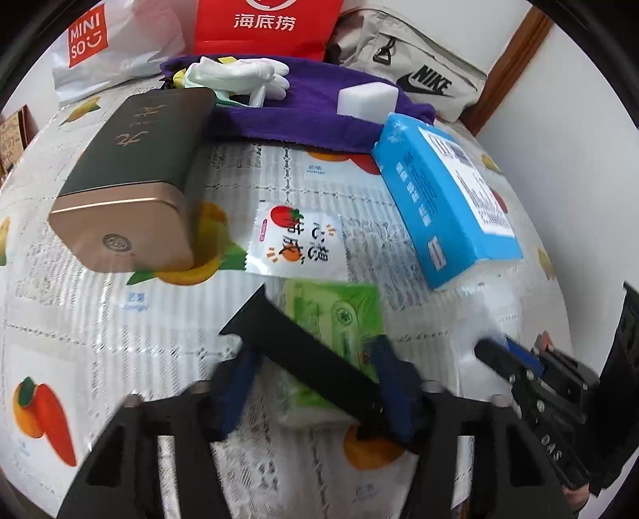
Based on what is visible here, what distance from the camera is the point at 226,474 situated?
3.50 inches

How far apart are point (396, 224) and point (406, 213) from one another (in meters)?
0.013

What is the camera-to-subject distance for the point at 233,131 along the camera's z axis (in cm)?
16.9

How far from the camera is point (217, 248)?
0.472 feet

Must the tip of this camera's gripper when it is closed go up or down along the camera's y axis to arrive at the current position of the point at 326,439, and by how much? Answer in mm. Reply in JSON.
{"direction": "down", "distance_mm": 53}

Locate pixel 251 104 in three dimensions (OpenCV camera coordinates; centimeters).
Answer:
(-6.5, -17.7, 19.9)

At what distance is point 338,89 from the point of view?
0.291 m

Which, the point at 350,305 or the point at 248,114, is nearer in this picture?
the point at 350,305

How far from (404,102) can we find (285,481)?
43.8 cm

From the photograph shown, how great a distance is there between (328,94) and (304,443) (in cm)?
37.9

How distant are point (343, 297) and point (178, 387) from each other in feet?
0.325

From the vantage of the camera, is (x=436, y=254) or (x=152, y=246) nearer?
(x=152, y=246)

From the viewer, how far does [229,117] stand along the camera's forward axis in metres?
0.157

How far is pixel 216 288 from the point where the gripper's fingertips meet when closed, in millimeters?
63

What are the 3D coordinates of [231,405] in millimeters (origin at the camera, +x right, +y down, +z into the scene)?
(-28, 43, 71)

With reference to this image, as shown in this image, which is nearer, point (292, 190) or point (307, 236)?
point (307, 236)

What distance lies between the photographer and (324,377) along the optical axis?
3.98 inches

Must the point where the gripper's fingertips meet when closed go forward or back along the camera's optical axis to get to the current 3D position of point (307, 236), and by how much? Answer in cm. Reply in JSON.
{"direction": "forward", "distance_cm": 2.8}

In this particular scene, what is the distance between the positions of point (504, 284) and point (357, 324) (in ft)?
0.700

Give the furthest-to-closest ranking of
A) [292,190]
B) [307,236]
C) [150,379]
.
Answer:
1. [292,190]
2. [307,236]
3. [150,379]

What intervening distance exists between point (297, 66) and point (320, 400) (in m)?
0.406

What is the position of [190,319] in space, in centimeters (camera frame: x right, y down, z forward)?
(-6.9, 2.3, 12.1)

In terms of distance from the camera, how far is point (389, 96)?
0.682 ft

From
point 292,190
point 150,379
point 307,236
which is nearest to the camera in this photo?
point 150,379

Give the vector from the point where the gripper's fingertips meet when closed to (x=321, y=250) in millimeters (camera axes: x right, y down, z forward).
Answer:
(4, -52, 27)

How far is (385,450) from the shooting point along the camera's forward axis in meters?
0.116

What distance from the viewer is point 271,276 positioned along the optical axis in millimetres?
145
